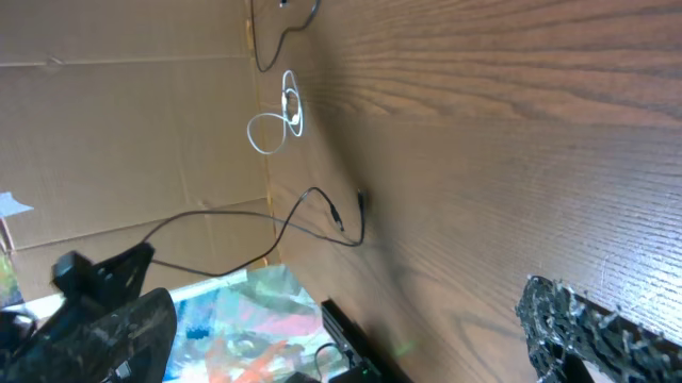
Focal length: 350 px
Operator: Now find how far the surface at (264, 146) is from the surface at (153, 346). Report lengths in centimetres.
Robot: 88.4 cm
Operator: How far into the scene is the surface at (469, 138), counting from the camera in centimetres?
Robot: 30.6 cm
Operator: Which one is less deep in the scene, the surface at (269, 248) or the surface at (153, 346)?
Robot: the surface at (153, 346)
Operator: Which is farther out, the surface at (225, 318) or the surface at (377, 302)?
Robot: the surface at (225, 318)
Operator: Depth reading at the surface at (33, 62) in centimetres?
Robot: 70.4 cm
